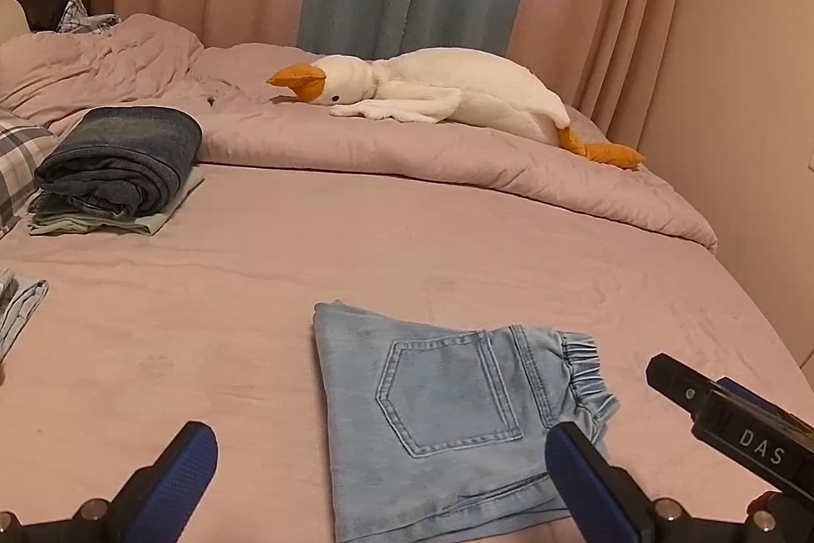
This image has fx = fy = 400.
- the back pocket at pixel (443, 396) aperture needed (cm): 9.7
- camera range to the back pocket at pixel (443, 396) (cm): 29.4
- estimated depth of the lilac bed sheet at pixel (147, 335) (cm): 31.7
